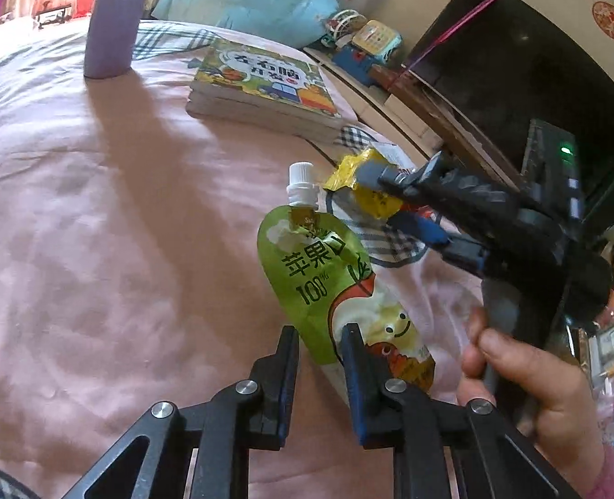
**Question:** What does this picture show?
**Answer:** A hand holds a black gripper device over a pink cloth, with its jaws near a green pouch that has a white cap.

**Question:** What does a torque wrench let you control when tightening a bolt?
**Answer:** How much turning force is applied.

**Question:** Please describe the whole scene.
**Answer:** A pink cloth covers the surface, with a green pouch, a stack of colourful books and a purple cylindrical object on it. Black gripper jaws reach in from the bottom, and a hand at the right holds a black device. A large dark screen and some clutter are in the background.

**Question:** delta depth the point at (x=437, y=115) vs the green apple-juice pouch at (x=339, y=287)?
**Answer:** About 839 millimeters

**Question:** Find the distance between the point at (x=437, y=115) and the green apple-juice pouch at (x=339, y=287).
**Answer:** About 1140 millimeters

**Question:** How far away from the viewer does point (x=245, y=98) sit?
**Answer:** About 221 millimeters

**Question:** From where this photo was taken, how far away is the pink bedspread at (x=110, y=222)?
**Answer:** About 134 millimeters

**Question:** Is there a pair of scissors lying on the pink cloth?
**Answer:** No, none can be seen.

